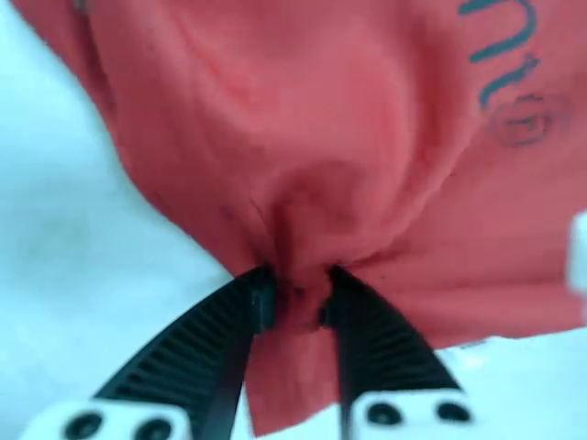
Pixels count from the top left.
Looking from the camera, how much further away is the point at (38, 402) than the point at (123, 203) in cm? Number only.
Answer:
3.2
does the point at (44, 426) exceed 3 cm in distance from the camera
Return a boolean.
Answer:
true
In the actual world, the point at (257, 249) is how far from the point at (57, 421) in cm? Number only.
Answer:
6.7
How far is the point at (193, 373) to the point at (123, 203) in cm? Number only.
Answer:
4.6
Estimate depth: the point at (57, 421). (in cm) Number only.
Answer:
7.1
